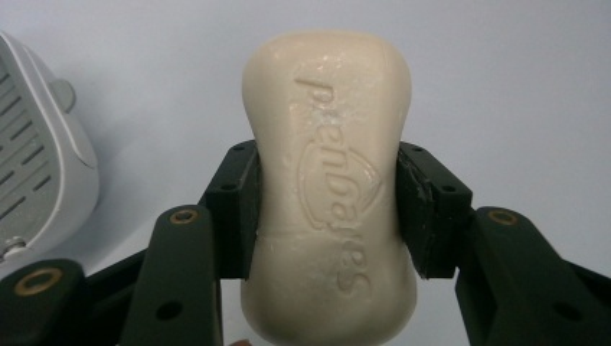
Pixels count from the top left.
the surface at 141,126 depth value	8.1 in
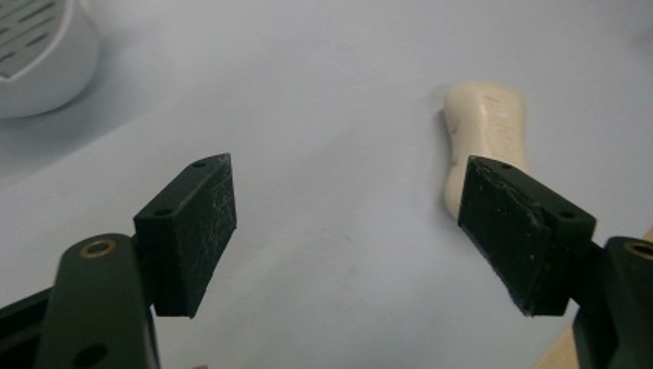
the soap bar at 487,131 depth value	7.3 in
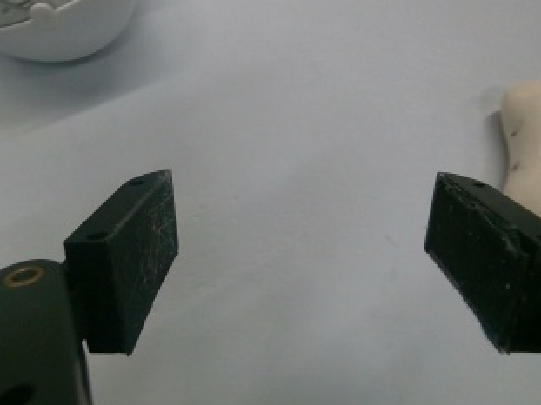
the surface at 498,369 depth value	6.3 in
